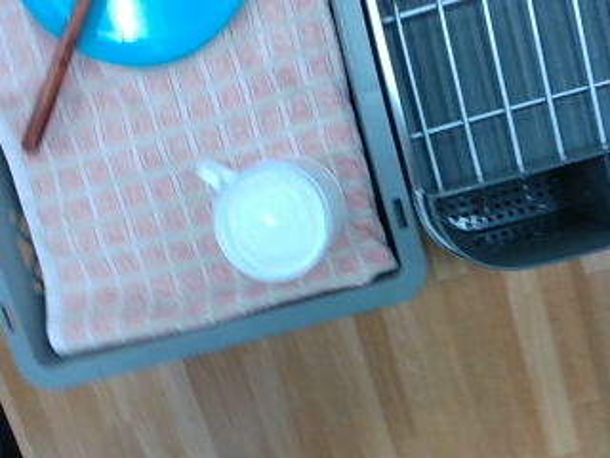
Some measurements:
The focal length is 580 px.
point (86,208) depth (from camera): 421 mm
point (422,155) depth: 446 mm
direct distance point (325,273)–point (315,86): 125 mm
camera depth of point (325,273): 398 mm
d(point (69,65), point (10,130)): 66 mm
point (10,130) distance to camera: 420 mm
